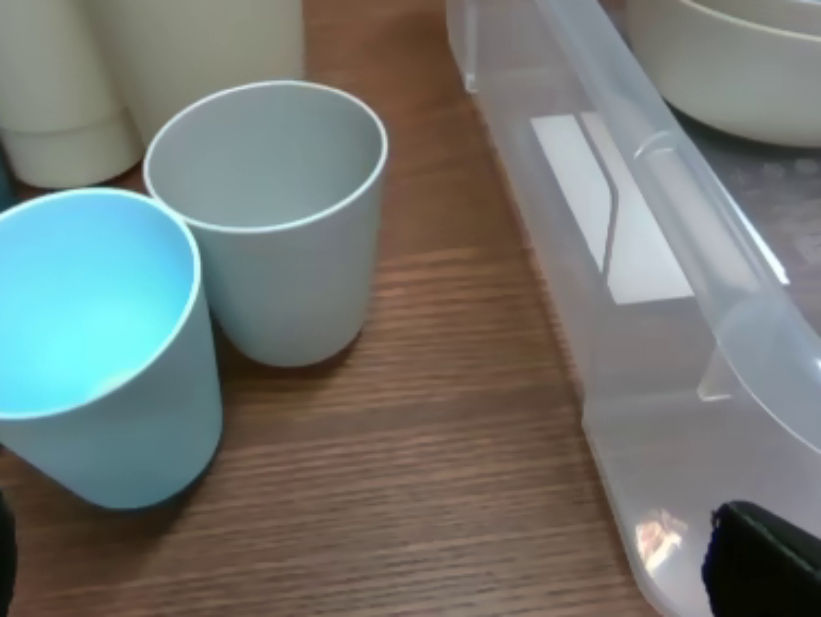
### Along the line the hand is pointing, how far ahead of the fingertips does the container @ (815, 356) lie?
1.0 in

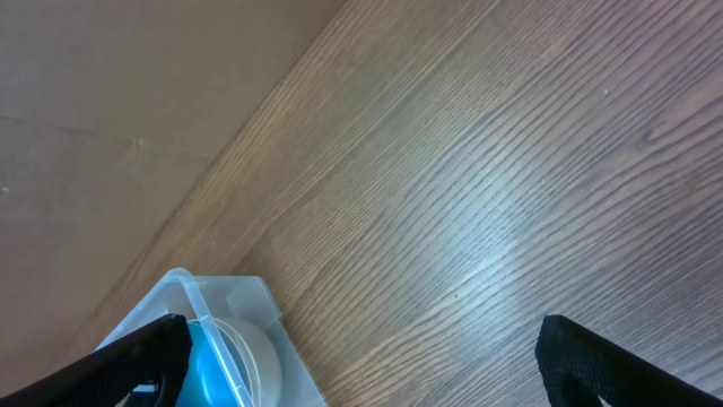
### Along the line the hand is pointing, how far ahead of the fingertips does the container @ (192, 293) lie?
9.8 in

